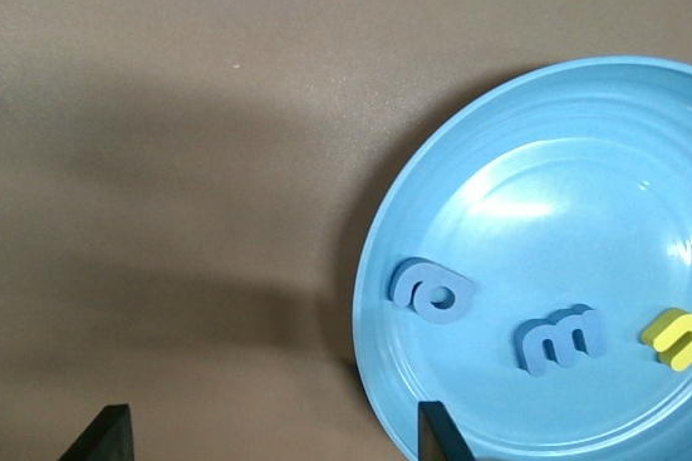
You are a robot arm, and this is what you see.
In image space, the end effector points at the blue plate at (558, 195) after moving up.
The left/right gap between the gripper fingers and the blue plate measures 12 cm right.
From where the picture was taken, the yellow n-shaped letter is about 21 cm away.
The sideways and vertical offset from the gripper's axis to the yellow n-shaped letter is 18 cm right and 1 cm up.
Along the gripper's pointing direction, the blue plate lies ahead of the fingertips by 5 cm.
